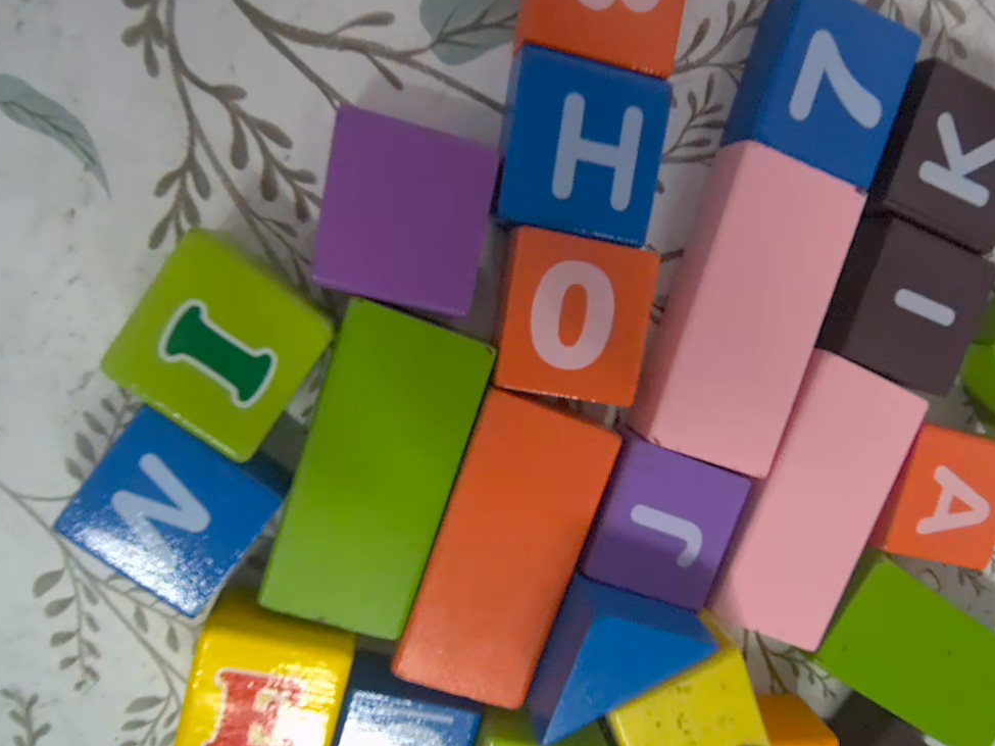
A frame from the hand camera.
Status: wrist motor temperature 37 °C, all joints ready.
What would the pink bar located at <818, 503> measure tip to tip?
~6.0 cm.

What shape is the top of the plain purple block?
Roughly square

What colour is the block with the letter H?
The block with the letter H is blue.

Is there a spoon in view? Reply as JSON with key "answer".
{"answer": "no"}

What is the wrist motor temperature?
37 °C

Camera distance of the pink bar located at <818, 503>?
~15.3 cm.

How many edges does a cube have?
12 edges

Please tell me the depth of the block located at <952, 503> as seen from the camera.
~15.9 cm.

